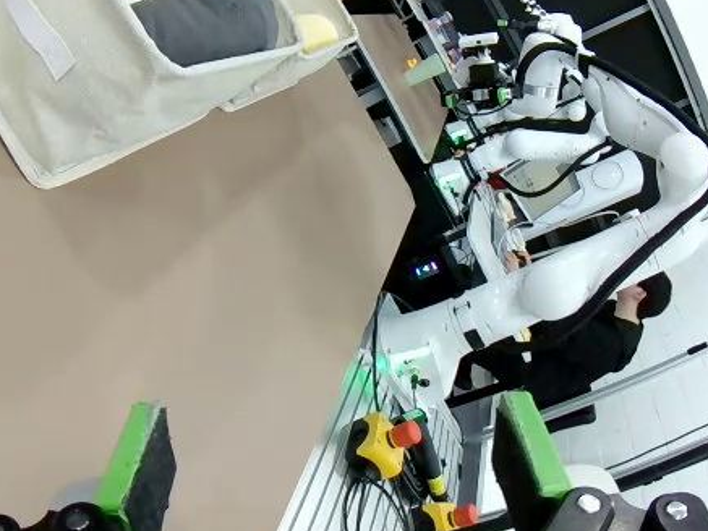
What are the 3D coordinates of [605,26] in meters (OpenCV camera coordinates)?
(1.838, -1.709, 3.760)

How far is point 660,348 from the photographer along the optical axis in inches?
118.22

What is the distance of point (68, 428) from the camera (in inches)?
12.25

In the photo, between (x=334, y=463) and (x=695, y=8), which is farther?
(x=695, y=8)

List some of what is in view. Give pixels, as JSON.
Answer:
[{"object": "pale yellow roll", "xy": [323, 29]}]

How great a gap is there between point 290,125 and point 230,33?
38.7 centimetres

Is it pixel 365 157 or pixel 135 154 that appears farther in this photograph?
pixel 365 157

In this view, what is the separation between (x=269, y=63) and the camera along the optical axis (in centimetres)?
47.6

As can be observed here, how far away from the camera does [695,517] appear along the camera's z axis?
91 millimetres

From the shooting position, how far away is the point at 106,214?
0.41 metres

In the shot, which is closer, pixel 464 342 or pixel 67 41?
pixel 67 41

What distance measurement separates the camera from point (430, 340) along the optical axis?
3.533ft

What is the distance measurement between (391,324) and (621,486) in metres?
0.56

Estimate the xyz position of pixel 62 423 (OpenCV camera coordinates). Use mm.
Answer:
(-170, 94, 309)

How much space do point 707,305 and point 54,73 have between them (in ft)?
11.82

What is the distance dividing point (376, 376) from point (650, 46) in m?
3.87

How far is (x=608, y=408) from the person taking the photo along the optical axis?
2847 millimetres

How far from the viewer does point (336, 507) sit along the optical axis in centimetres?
77.4
